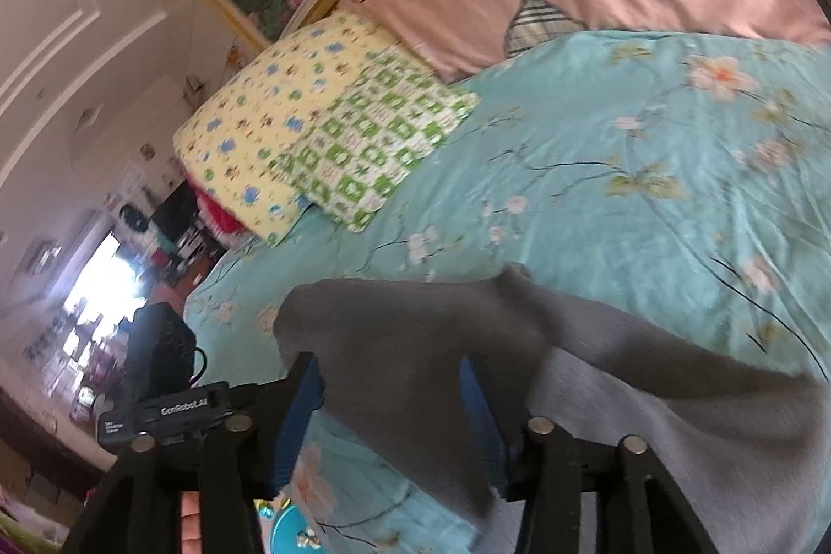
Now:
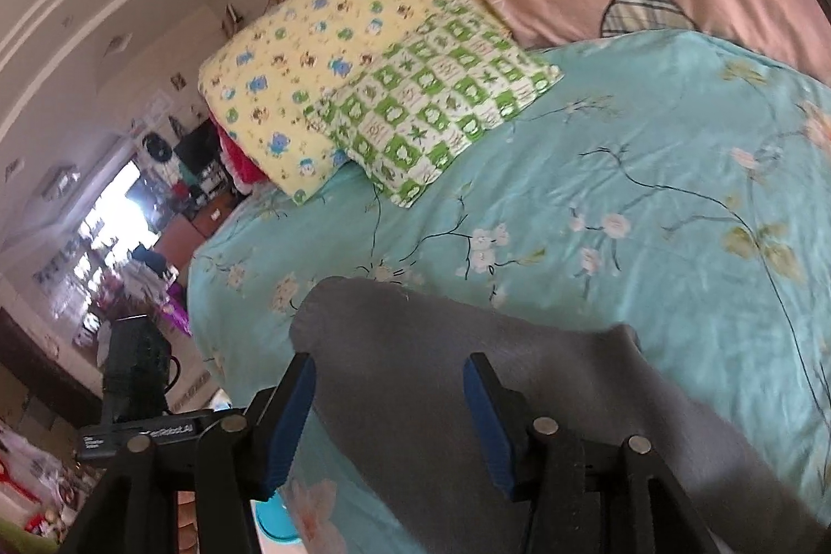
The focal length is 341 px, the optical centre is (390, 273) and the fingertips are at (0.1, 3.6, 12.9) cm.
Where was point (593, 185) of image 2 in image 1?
[499, 180]
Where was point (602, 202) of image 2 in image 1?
[506, 190]
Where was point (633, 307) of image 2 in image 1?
[531, 255]
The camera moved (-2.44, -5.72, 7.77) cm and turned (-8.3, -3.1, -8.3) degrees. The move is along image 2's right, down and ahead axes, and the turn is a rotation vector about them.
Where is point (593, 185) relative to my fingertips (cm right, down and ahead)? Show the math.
In image 1: (499, 180)
Lens distortion: too large to triangulate
Estimated depth ≈ 26.4 cm
Right of the camera ≈ 18.5 cm
Down from the camera ≈ -8.0 cm
Offset = (right, down, depth) − fingertips = (18.5, -8.0, 26.4) − (0.1, 3.6, 12.9) = (18.4, -11.6, 13.5) cm
Is that point where the fingertips would close? no
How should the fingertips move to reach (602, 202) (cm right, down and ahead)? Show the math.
In image 1: (506, 190)
Lens distortion: too large to triangulate
Estimated depth ≈ 24.8 cm
Right of the camera ≈ 18.3 cm
Down from the camera ≈ -6.1 cm
Offset = (right, down, depth) − fingertips = (18.3, -6.1, 24.8) − (0.1, 3.6, 12.9) = (18.2, -9.7, 11.9) cm
Is that point where the fingertips would close? no
